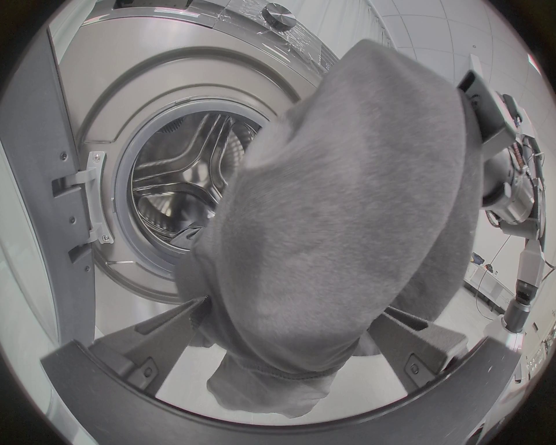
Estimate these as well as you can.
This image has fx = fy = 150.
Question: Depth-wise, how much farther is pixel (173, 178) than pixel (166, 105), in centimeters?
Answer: 26.9 centimetres.

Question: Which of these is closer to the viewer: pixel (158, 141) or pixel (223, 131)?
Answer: Pixel (158, 141).

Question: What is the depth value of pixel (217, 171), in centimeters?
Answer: 46.5 centimetres.

